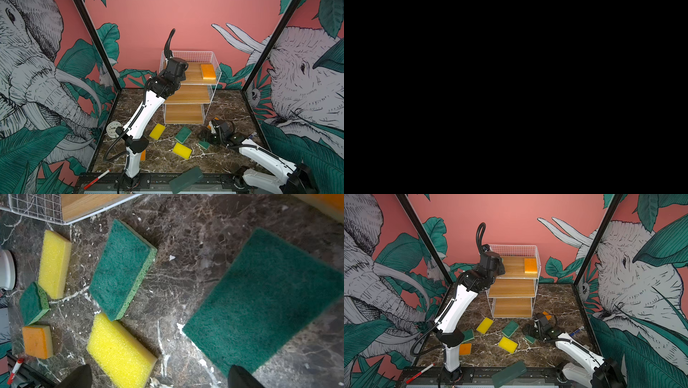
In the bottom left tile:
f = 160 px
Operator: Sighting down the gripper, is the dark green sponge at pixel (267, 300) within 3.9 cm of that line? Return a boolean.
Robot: False
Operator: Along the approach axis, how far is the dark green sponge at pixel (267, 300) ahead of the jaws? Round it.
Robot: 5 cm.
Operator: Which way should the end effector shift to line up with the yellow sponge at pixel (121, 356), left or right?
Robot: Left.
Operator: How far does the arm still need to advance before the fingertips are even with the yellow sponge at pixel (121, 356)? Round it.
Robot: 9 cm.
